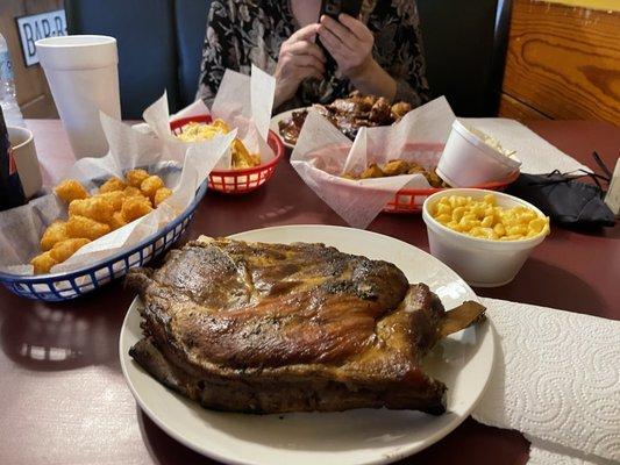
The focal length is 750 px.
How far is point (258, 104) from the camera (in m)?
0.893
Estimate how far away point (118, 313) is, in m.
0.654
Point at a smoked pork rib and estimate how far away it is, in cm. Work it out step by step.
Pixel: (291, 328)
Edge pixels: (141, 310), (472, 321)
Apparent size = √((472 - 141)² + (321 - 310)²) = 331 px
Real size ≈ 24.3 cm
Depth = focal length · real size / apparent size = 750 · 24.3 / 331 = 55.1 cm
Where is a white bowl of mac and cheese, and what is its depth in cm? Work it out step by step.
Pixel: (483, 233)
Edge pixels: (423, 220), (537, 244)
Apparent size = √((537 - 423)² + (244 - 220)²) = 116 px
Real size ≈ 10.8 cm
Depth = focal length · real size / apparent size = 750 · 10.8 / 116 = 69.8 cm
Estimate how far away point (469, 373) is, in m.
0.560
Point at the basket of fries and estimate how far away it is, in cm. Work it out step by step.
Pixel: (240, 155)
Edge pixels: (175, 120), (268, 179)
Apparent size = √((268 - 175)² + (179 - 120)²) = 110 px
Real size ≈ 12.3 cm
Depth = focal length · real size / apparent size = 750 · 12.3 / 110 = 83.9 cm
